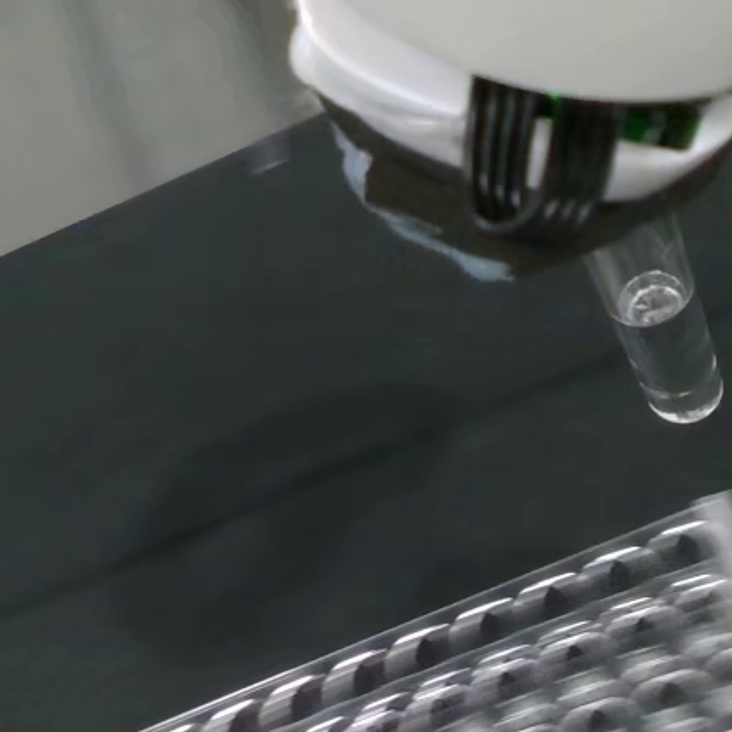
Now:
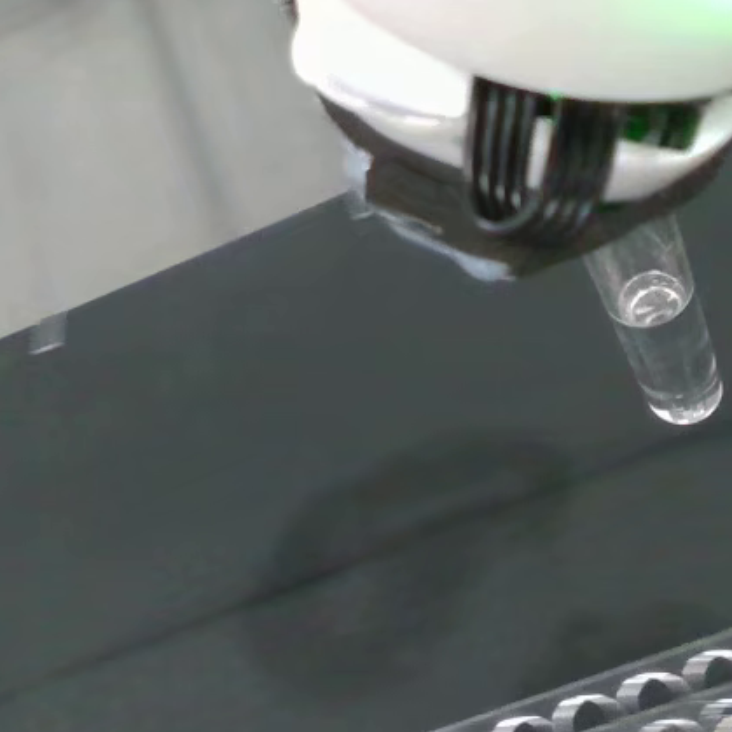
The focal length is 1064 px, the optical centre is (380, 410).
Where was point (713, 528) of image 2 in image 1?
[573, 465]
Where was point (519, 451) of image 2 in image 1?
[392, 399]
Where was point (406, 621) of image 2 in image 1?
[276, 571]
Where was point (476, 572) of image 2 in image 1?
[345, 519]
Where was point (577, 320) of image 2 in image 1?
[452, 268]
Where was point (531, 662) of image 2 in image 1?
[395, 605]
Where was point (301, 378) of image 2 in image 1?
[182, 337]
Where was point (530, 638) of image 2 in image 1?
[395, 581]
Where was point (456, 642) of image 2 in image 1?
[324, 589]
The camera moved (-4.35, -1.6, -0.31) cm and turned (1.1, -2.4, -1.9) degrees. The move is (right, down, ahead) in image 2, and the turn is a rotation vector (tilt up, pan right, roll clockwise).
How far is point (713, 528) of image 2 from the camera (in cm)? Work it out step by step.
Same point in image 1: (573, 465)
Lens distortion: small
Without the rotation = (573, 465) rotated by (-1.1, 2.4, 1.9) degrees = (617, 493)
Parallax in x = 617 - 713 = -96 px
Pixels from centre = 617 - 380 = 237 px
Depth = (focal length * move right - pixels from centre * move ahead) / parallax = (1064 * (-4.35) - 237 * (-0.31)) / (-96) = (-4628.4 - (-73.47)) / (-96) = -4554.93 / (-96) = 47.4 cm
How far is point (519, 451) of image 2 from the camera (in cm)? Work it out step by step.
Same point in image 1: (392, 399)
Lens distortion: small
Without the rotation = (392, 399) rotated by (-1.1, 2.4, 1.9) degrees = (437, 421)
Parallax in x = 437 - 519 = -82 px
Pixels from centre = 437 - 380 = 57 px
Depth = (focal length * move right - pixels from centre * move ahead) / parallax = (1064 * (-4.35) - 57 * (-0.31)) / (-82) = (-4628.4 - (-17.67)) / (-82) = -4610.73 / (-82) = 56.2 cm
